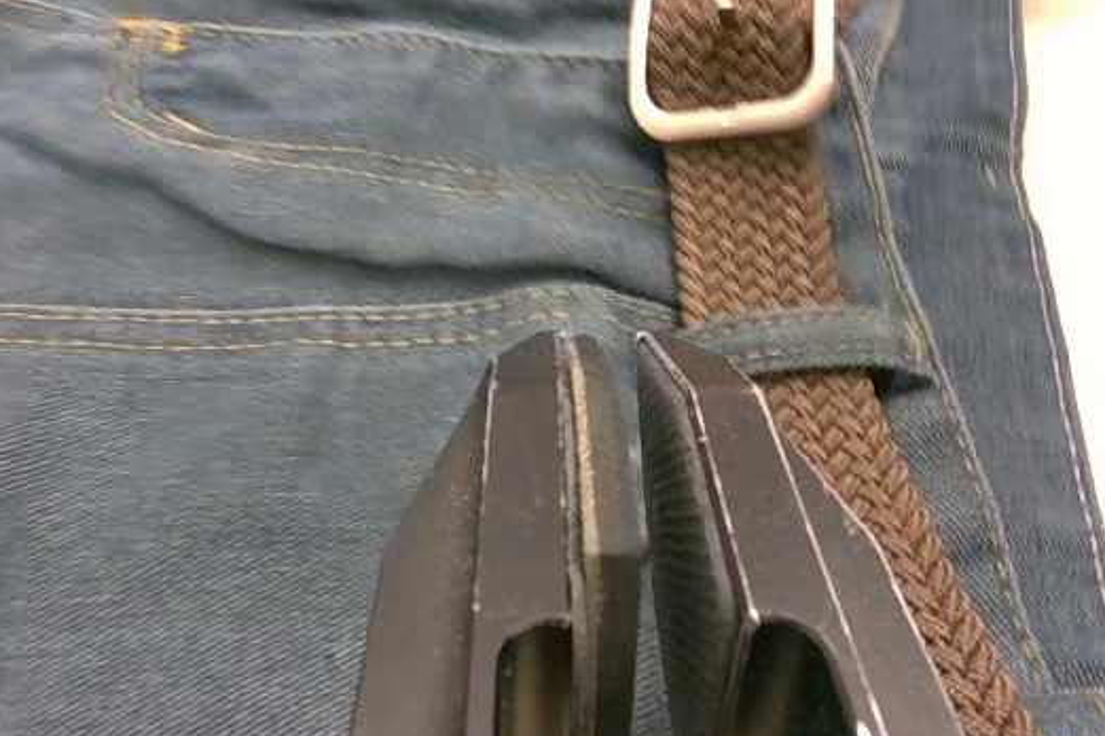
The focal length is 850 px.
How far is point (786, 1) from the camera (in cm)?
17.2
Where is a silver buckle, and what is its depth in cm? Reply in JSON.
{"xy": [796, 108], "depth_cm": 16.8}
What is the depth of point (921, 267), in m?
0.18
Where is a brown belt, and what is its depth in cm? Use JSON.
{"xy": [735, 9], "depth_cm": 17.3}
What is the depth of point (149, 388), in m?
0.15
